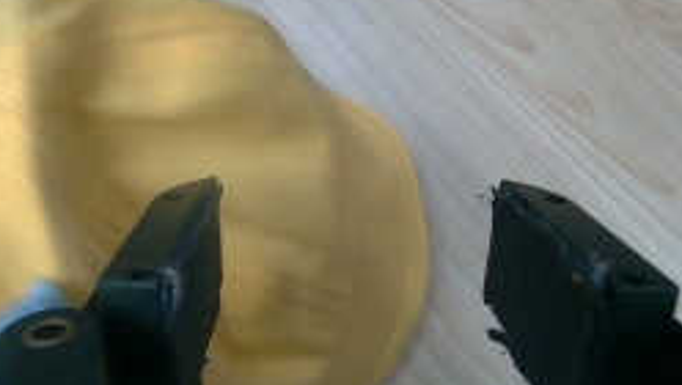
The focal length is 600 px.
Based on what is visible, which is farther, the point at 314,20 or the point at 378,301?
the point at 314,20

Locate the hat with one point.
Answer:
[127, 147]

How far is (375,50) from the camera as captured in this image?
276 mm

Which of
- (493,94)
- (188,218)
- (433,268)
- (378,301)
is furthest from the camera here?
(493,94)

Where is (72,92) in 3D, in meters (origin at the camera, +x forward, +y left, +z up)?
(0.120, 0.055, 0.021)

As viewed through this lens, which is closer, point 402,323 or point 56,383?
point 56,383

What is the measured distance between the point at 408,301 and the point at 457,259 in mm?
29

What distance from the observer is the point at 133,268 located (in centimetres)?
7.3

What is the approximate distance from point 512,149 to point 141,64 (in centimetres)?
18.3

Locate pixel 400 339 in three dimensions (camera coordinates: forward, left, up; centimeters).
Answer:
(23.2, -2.2, -5.7)

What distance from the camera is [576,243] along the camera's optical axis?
8.2 cm

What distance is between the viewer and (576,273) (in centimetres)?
7.8

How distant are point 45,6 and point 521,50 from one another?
0.718 ft

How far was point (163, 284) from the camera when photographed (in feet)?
0.231

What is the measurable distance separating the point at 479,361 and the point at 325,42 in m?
0.153

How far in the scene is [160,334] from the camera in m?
0.071

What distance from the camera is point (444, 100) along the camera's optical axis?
0.271 metres

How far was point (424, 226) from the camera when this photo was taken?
25.1 centimetres
